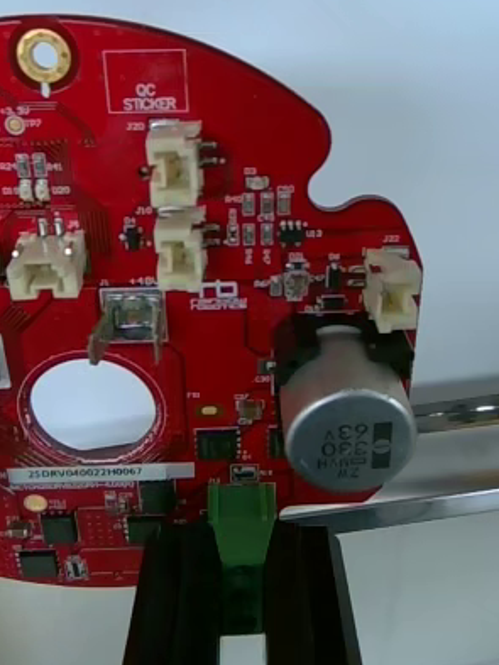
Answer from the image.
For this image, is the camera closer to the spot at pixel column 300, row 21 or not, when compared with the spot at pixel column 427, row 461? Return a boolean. true
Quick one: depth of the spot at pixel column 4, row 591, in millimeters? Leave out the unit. 253
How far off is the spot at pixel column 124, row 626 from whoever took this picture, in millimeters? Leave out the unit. 274
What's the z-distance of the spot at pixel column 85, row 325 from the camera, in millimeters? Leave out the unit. 107
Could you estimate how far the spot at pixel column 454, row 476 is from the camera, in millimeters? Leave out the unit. 227
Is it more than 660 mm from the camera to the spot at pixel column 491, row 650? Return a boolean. false
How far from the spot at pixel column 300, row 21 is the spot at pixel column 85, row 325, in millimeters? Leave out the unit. 104
